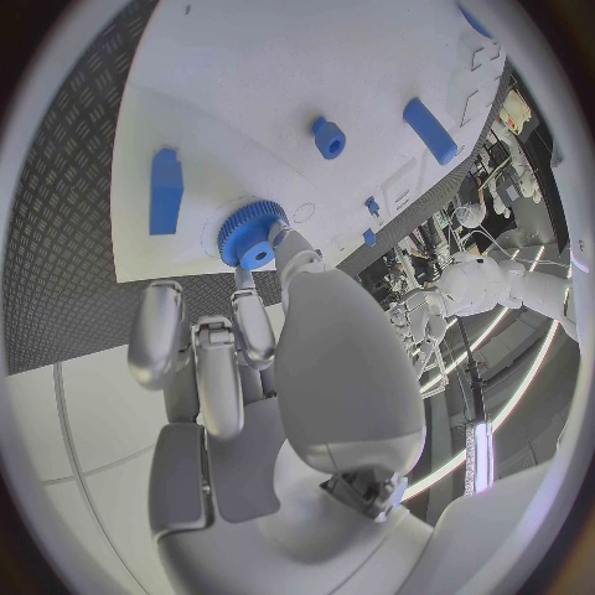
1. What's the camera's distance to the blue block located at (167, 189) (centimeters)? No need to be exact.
about 4 cm
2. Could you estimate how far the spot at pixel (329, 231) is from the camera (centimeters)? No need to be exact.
about 21 cm
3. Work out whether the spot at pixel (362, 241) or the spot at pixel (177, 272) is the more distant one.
the spot at pixel (362, 241)
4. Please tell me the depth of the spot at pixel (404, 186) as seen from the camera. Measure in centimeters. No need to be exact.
about 18 cm
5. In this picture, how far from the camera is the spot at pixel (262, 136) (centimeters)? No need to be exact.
about 7 cm
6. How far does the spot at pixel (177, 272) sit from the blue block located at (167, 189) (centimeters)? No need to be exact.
about 10 cm
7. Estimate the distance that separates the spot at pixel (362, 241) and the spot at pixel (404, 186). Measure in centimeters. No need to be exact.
about 15 cm
